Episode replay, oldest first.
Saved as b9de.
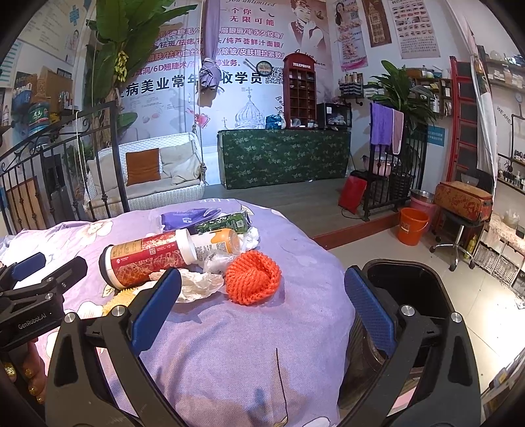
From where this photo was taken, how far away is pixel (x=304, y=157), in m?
2.59 m

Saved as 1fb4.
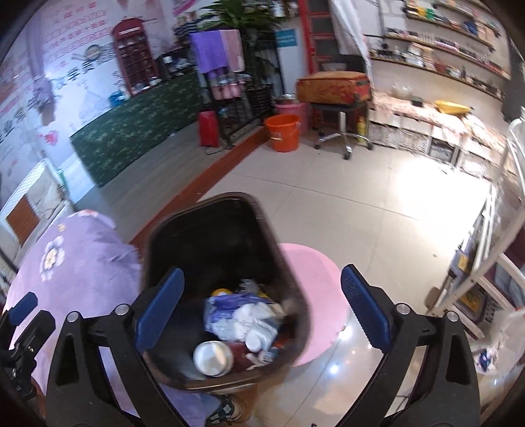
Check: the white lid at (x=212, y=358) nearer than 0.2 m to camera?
no

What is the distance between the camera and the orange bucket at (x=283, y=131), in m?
1.47 m

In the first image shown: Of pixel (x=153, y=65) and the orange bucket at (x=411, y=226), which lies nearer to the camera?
the orange bucket at (x=411, y=226)

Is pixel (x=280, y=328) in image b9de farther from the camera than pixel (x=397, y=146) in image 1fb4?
no

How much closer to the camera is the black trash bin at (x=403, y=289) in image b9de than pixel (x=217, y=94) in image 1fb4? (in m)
0.88 m

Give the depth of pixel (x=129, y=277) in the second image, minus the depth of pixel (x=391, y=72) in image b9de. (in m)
-1.13 m

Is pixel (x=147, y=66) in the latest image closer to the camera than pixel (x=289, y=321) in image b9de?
no

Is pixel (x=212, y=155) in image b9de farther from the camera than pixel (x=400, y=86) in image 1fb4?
yes

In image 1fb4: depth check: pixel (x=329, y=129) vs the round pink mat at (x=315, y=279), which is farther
pixel (x=329, y=129)

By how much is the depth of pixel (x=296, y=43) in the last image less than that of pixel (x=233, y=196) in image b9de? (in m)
0.80 m

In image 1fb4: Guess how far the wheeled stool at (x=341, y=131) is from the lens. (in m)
1.46 m

